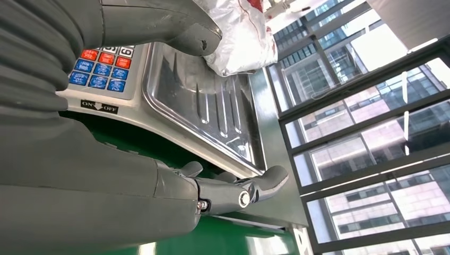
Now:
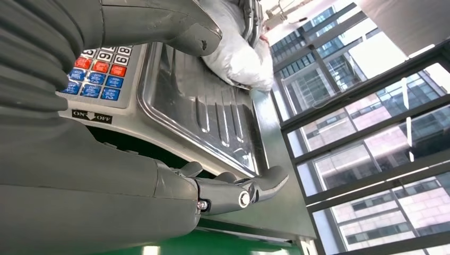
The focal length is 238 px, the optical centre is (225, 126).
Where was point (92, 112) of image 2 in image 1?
[99, 103]
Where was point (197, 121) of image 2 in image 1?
[197, 113]
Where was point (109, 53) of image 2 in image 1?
hidden
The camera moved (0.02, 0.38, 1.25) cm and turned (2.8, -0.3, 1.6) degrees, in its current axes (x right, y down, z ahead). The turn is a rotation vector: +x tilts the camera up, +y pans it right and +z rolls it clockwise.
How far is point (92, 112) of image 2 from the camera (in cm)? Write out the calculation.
Same point in image 1: (99, 103)
Lens distortion: small
With the camera's turn undone = (99, 103) rotated by (-2.8, 0.3, -1.6) degrees = (101, 118)
Disparity in x = 101 − 92 = 9 px, too small to triangulate
Depth ≈ 18.0 cm
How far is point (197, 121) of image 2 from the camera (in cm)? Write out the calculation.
Same point in image 1: (197, 113)
Lens distortion: small
With the camera's turn undone = (197, 113) rotated by (-2.8, 0.3, -1.6) degrees = (198, 125)
Disparity in y = 125 − 121 = 4 px, too small to triangulate
Depth ≈ 25.0 cm
